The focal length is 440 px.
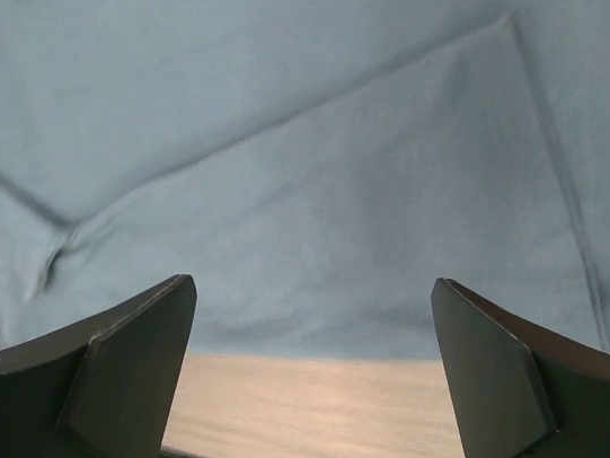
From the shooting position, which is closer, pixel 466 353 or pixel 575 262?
pixel 466 353

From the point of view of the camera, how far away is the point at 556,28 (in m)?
0.186

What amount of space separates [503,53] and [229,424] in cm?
32.9

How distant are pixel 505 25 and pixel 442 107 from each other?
4.4cm

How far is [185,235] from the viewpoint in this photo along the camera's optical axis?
0.333m

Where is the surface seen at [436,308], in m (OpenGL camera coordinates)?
(0.044, -0.026, -0.145)

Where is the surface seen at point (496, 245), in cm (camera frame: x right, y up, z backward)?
(9.7, -0.8, -21.9)

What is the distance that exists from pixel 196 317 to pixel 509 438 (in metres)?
0.290

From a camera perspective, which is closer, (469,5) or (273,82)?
(469,5)

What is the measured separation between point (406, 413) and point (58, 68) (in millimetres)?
378

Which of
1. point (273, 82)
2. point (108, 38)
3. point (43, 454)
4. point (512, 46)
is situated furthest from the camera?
point (108, 38)

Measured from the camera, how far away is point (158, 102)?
1.045 feet

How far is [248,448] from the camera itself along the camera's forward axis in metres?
0.356

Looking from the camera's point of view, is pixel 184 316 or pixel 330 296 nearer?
pixel 184 316

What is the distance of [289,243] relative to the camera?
28.6 cm

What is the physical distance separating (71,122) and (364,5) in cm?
27.3

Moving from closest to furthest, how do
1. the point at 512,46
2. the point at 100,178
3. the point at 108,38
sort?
1. the point at 512,46
2. the point at 108,38
3. the point at 100,178

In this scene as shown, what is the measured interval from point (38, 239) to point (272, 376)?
0.948 feet

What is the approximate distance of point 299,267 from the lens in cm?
28.6

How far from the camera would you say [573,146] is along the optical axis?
0.192 metres

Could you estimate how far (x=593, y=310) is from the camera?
202mm

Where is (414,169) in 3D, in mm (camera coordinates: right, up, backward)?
(58, 31, -232)

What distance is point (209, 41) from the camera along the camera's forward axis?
0.283 metres
